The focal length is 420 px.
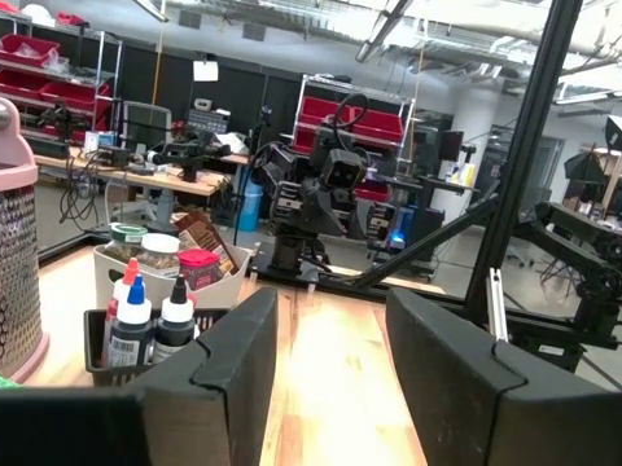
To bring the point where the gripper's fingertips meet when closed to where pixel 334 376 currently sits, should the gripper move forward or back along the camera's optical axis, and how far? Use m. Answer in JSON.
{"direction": "forward", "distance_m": 0.392}

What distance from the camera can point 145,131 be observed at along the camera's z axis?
3.742 m

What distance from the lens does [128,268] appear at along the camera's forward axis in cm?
38.8

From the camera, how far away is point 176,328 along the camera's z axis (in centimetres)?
36.8

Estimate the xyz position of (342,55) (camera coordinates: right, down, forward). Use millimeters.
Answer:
(359, -2045, 4838)

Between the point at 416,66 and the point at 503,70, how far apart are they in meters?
0.957

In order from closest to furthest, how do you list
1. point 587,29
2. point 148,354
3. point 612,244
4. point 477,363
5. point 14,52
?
point 477,363 < point 148,354 < point 612,244 < point 587,29 < point 14,52

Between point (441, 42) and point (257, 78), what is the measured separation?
2.068 metres

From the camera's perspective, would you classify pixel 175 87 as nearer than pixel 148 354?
No

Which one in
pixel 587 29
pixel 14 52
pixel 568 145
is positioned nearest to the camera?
pixel 587 29

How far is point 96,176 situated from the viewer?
198.0 cm

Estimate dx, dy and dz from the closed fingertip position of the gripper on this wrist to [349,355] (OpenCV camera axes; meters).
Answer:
(0.044, 0.144, 0.453)

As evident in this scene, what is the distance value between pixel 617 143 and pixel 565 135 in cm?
70.8

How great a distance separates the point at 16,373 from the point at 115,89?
4.854 m

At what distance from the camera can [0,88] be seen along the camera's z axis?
14.120 feet

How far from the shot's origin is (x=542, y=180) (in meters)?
4.979

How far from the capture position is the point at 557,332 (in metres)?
0.797

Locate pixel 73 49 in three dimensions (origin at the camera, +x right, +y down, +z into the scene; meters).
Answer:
(-2.580, -1.988, 4.434)

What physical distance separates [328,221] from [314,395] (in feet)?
0.753

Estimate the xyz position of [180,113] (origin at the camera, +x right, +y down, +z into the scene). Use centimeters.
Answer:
(-147.5, -135.3, 468.9)

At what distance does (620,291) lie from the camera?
2.501ft

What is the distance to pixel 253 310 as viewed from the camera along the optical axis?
0.297ft

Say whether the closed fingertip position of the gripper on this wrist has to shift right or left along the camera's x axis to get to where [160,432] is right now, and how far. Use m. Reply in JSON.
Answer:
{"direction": "left", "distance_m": 0.020}

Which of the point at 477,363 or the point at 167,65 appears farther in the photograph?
the point at 167,65

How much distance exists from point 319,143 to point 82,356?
435 mm

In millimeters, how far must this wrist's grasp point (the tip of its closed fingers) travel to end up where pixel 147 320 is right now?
296

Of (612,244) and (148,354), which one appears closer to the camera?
(148,354)
